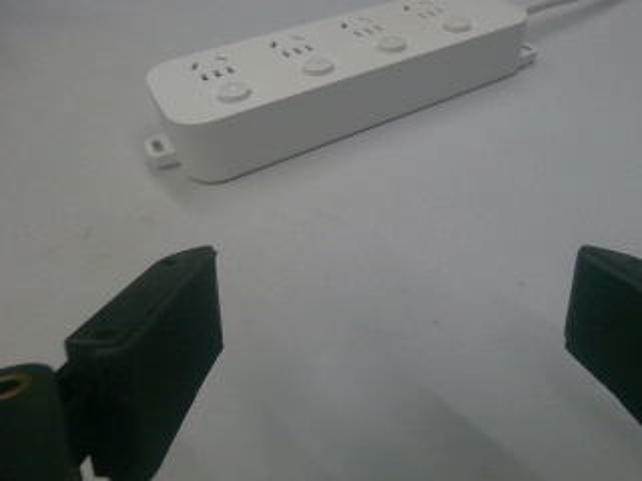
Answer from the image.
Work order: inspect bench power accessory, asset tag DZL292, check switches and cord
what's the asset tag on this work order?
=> The asset tag is DZL292.
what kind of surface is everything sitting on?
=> It's a plain, smooth, whitish-grey flat surface.
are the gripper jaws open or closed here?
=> Open, nothing between them
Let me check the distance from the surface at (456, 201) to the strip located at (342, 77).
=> approximately 3.0 inches
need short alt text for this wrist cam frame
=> A robot gripper's dark fingers are open in front of a white object with a cord on a pale surface.
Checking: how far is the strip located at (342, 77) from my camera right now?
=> approximately 7.8 inches
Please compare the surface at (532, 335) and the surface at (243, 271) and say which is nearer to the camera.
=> the surface at (532, 335)
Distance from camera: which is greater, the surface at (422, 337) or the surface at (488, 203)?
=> the surface at (488, 203)
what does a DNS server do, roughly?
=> It translates domain names into IP addresses so computers can find each other.
